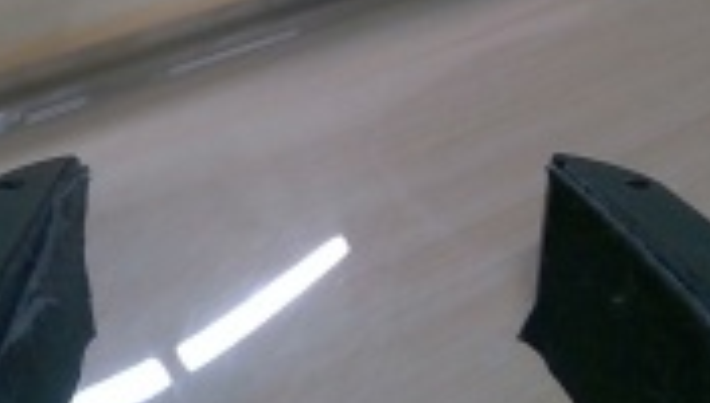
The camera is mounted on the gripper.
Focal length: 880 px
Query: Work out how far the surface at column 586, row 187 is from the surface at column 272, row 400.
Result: 9 cm.
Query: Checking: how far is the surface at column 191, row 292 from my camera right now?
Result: 17 cm.
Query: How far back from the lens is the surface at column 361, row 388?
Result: 17 cm.
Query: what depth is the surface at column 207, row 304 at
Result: 17 cm.
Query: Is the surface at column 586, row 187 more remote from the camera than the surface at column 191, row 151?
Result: No.
